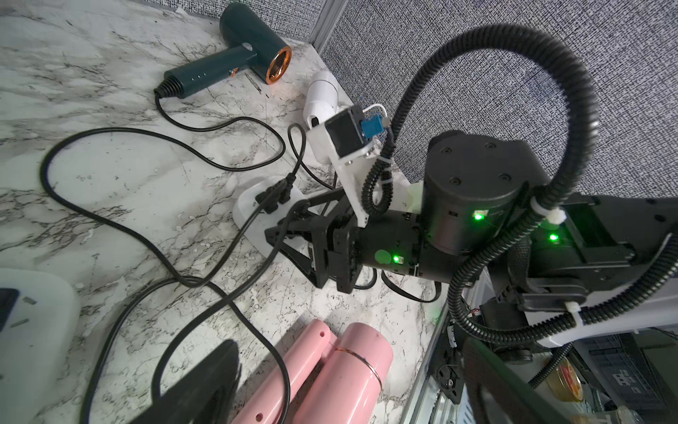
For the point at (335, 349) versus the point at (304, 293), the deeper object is the point at (304, 293).
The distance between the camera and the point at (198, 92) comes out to 35.4 cm.
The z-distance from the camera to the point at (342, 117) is 16.5 cm.
